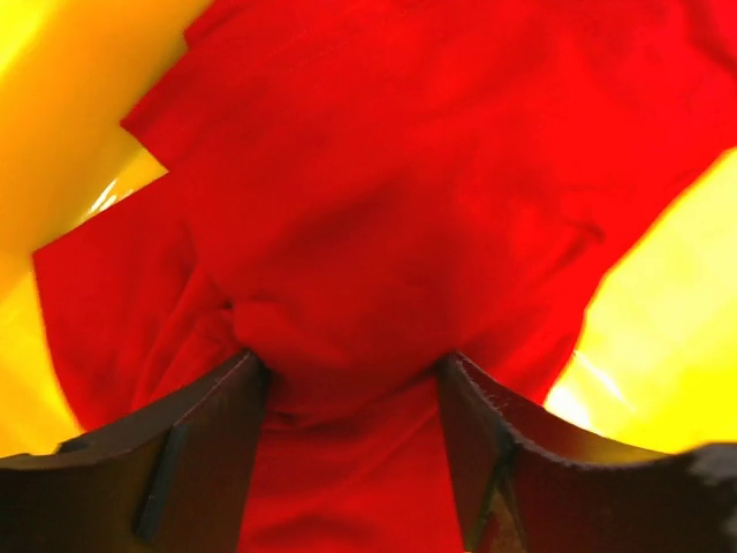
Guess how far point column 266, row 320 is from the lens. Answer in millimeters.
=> 133 mm
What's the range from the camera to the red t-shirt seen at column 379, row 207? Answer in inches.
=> 5.2 in
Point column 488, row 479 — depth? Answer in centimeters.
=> 8.0 cm
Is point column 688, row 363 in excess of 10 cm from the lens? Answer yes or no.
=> Yes
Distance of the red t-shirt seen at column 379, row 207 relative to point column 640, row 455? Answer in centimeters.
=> 8.9 cm
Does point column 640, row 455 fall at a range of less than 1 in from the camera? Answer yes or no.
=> No
